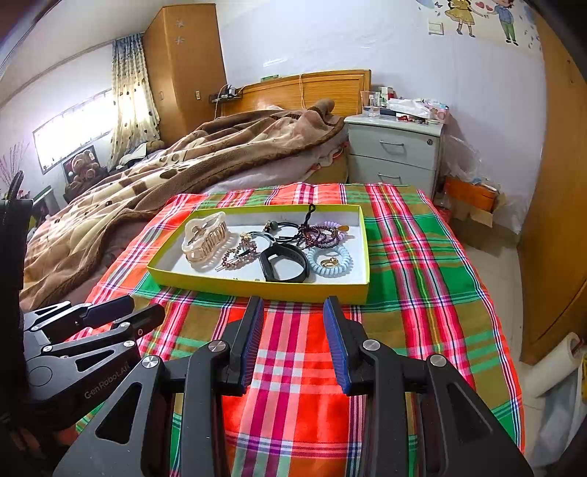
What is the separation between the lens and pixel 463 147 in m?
0.781

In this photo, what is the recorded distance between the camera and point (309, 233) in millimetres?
307

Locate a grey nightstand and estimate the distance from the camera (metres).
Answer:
(396, 154), 0.773 metres

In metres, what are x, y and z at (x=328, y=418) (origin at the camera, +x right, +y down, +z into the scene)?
(0.028, 0.134, 0.137)

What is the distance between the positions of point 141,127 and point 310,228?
268.6 centimetres

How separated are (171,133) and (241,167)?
1.888m

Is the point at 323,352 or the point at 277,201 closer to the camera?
the point at 323,352

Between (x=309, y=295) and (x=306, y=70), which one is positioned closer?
(x=309, y=295)

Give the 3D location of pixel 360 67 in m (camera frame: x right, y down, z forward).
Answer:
(0.414, -1.082, 1.004)

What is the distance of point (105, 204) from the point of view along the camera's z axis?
0.714m

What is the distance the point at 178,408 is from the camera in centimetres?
14.4

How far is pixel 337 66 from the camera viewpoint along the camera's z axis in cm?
108.7

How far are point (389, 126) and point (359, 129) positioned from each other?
0.134m

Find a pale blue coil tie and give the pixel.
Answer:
(330, 262)

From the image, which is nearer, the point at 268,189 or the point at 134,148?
the point at 268,189

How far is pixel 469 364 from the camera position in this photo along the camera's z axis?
14.1cm

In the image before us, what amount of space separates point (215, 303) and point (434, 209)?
0.378 m

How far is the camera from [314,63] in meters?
1.163

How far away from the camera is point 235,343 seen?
0.079m
